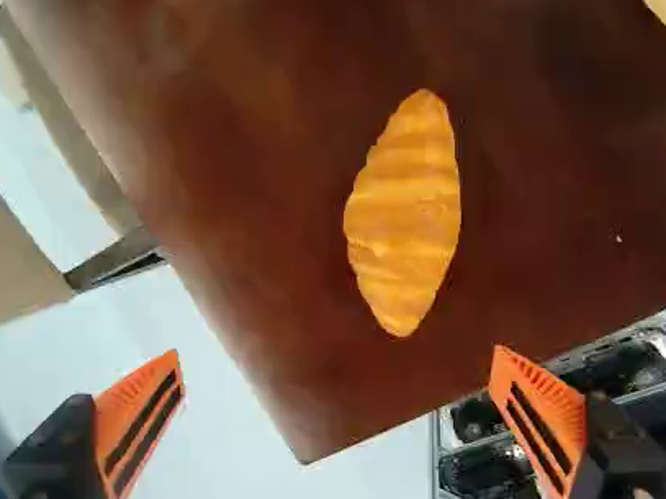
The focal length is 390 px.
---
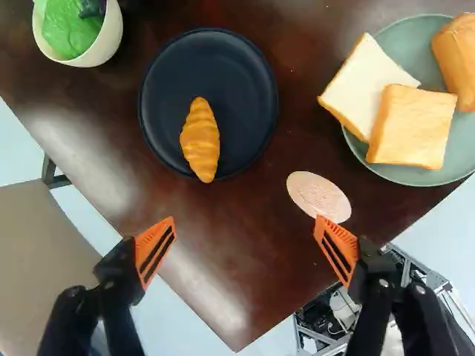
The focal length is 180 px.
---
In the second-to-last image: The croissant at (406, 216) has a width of 66 millimeters.
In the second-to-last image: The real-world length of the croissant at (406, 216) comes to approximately 139 millimeters.
